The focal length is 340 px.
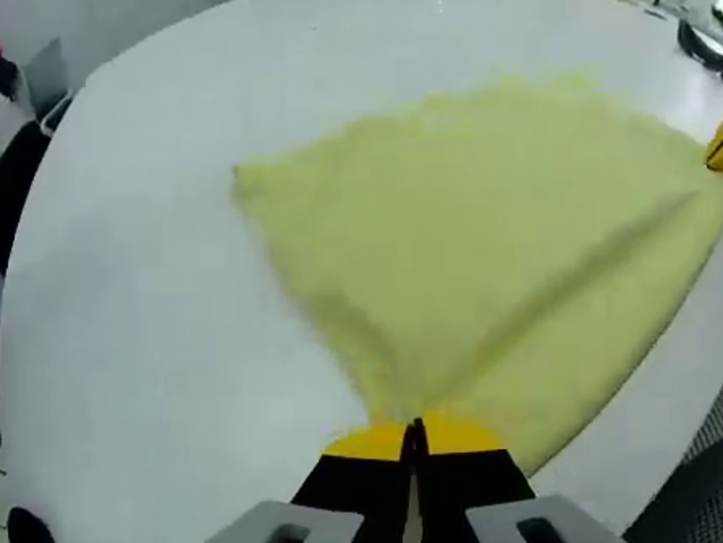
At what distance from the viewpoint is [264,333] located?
0.15 meters

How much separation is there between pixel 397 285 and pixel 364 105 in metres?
0.16

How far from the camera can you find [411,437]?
0.10m

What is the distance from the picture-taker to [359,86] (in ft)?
0.86

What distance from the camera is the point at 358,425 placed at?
0.408ft

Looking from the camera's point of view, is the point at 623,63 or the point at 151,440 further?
the point at 623,63

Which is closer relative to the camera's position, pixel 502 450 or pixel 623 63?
pixel 502 450

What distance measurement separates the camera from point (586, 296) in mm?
136

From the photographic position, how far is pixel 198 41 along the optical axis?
1.519 feet

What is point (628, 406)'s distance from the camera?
10.7 cm

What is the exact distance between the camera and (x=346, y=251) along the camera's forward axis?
0.543 feet

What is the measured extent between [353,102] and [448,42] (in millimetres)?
169

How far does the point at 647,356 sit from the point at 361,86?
281 mm

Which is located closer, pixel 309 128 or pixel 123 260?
pixel 123 260

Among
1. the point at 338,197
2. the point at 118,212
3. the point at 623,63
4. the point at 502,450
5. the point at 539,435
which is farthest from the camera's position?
the point at 623,63

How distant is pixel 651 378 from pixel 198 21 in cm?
97.0

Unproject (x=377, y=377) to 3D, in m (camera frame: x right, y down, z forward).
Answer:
(0.006, 0.042, 0.133)

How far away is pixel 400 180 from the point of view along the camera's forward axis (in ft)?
0.62

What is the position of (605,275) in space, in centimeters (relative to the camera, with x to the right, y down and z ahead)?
(12.0, 0.2, 13.9)

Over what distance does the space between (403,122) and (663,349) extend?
215mm

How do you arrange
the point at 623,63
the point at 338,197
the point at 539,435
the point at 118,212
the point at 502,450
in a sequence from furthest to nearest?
the point at 623,63
the point at 118,212
the point at 338,197
the point at 539,435
the point at 502,450

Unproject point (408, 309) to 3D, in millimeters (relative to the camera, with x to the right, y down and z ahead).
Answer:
(20, 16, 145)

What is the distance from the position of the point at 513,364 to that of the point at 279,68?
1.132ft
